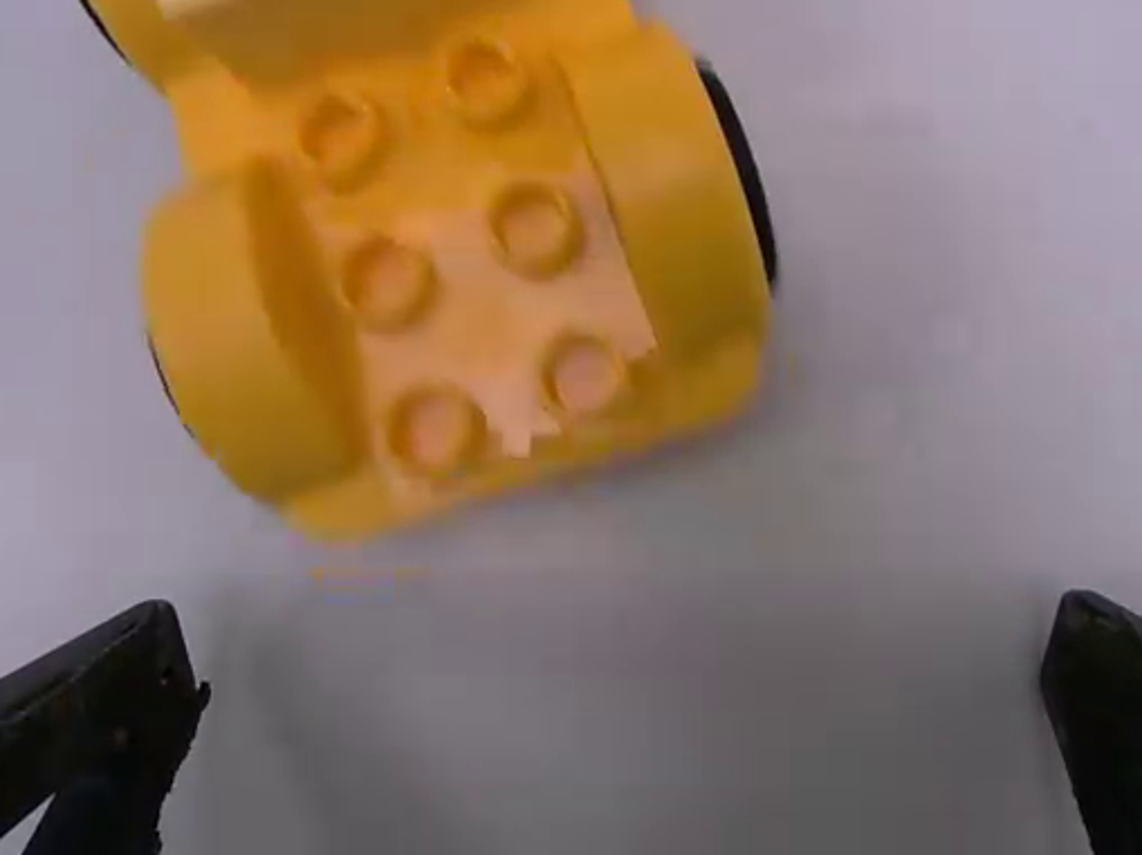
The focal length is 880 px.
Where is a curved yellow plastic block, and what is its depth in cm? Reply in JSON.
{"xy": [454, 270], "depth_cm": 9.0}
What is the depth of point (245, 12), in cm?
8.1
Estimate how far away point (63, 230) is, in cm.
11.7
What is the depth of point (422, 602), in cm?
10.6
